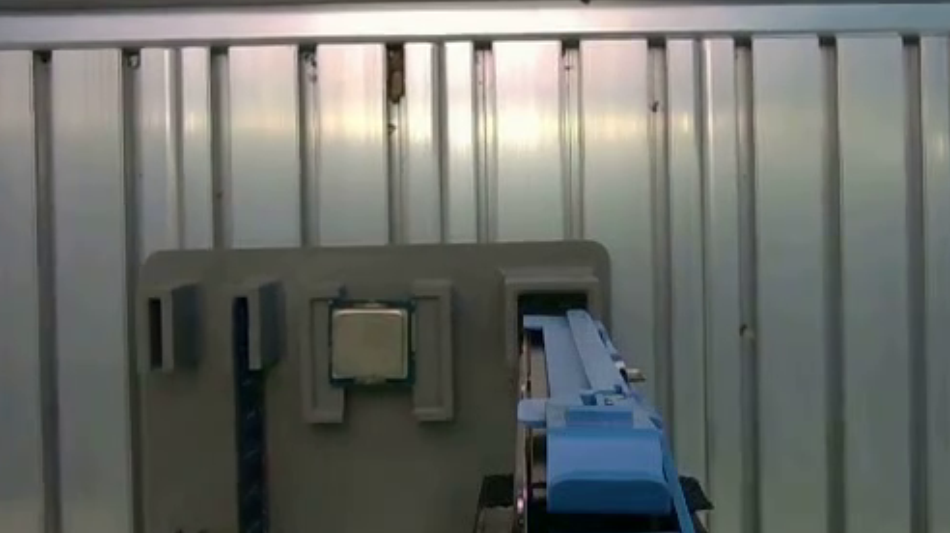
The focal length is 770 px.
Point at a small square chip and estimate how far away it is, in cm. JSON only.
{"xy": [367, 344], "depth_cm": 32.7}
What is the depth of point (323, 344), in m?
0.329
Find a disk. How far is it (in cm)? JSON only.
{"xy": [589, 420], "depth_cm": 12.9}
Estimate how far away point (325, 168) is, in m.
0.347
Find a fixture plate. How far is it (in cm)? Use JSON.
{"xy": [192, 512], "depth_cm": 33.9}
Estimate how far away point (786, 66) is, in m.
0.355
